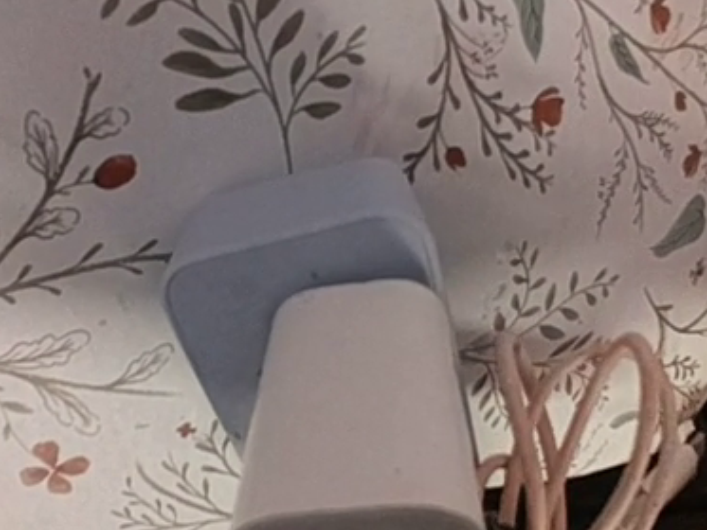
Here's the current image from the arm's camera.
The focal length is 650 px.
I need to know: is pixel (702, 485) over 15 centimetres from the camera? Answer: nope
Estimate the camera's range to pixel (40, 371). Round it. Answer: Pixel (40, 371) sits about 11 centimetres away.
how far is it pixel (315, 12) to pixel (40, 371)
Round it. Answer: I'd say 9 centimetres.
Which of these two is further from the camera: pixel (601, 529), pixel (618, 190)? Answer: Pixel (618, 190) is the more distant one.
